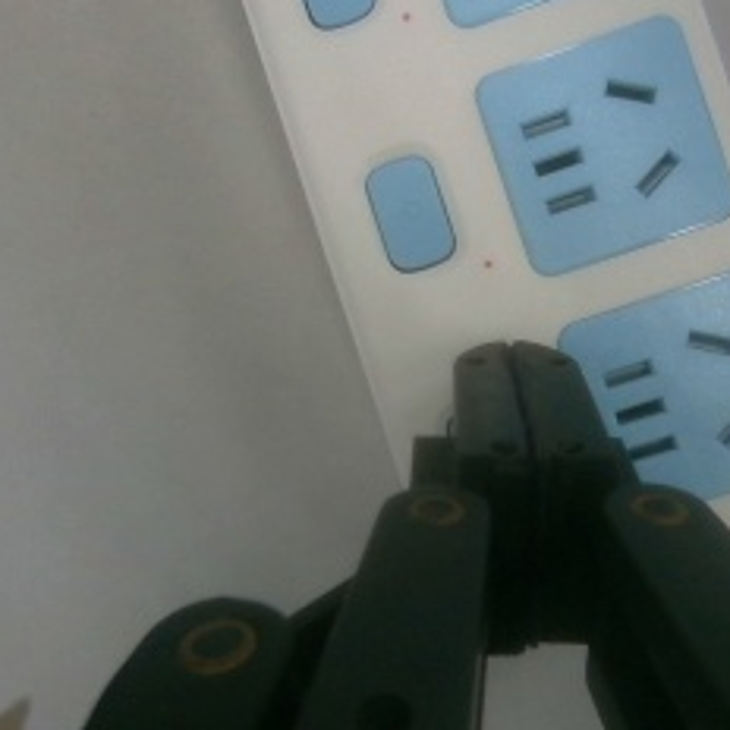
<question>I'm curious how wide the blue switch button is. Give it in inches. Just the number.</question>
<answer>0.4</answer>
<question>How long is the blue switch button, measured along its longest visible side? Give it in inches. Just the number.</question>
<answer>0.7</answer>
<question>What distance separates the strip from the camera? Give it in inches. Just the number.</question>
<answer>4.4</answer>
